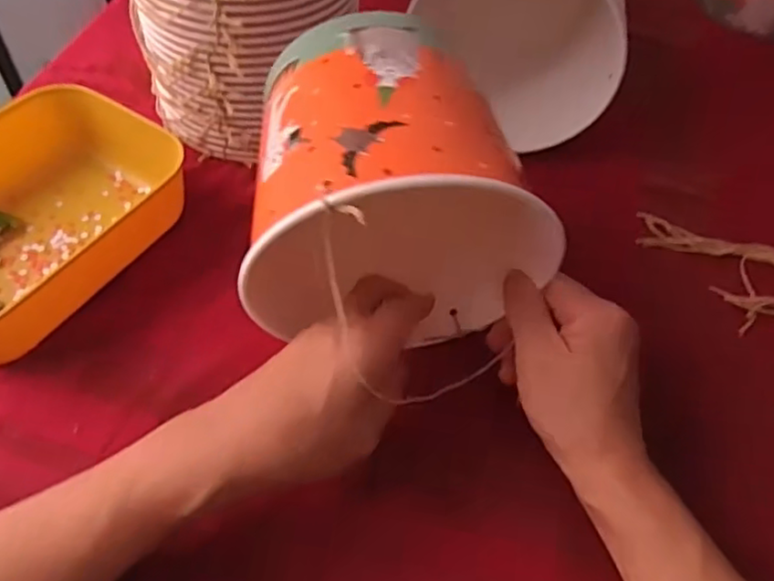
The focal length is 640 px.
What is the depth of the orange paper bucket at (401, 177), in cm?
36.8
